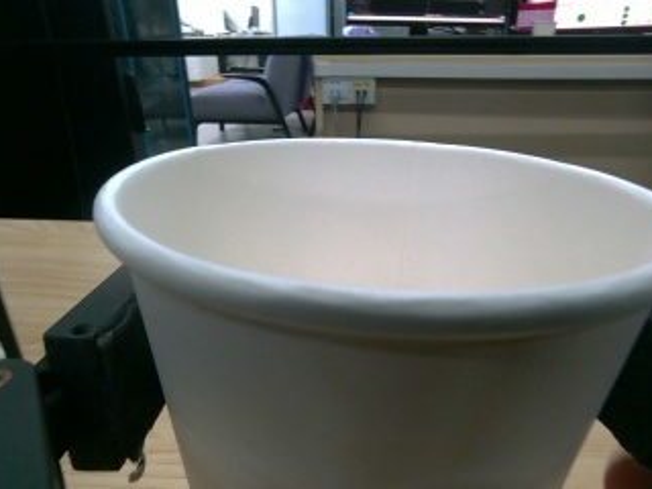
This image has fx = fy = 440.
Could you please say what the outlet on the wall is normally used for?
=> Supplying power to electrical devices.
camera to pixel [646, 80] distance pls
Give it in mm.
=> 1320 mm
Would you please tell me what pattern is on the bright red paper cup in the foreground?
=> The cup is plain white, not red.
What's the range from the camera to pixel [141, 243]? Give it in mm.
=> 51 mm
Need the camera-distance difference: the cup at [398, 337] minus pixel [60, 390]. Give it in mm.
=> -22 mm
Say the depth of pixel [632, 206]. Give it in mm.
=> 72 mm
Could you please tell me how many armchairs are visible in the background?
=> There is one armchair visible in the background.
